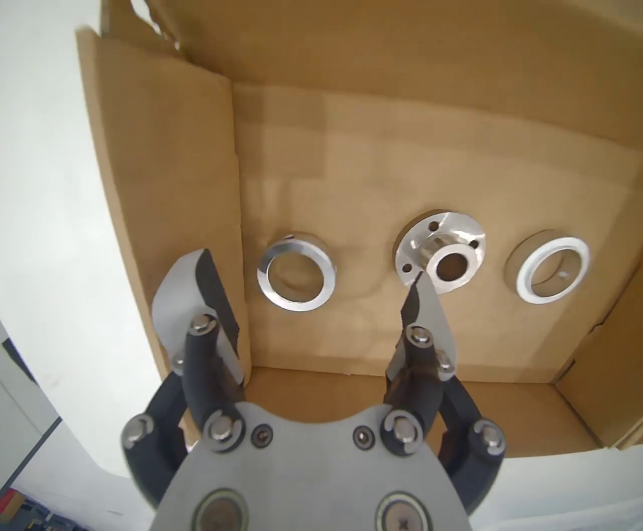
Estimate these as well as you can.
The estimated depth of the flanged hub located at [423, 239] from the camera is 14 centimeters.
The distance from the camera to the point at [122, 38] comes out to 7 centimeters.
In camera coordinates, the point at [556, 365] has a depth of 20 centimeters.
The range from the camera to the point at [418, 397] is 7 centimeters.
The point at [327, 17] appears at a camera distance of 8 centimeters.
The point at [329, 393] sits 20 centimeters from the camera.
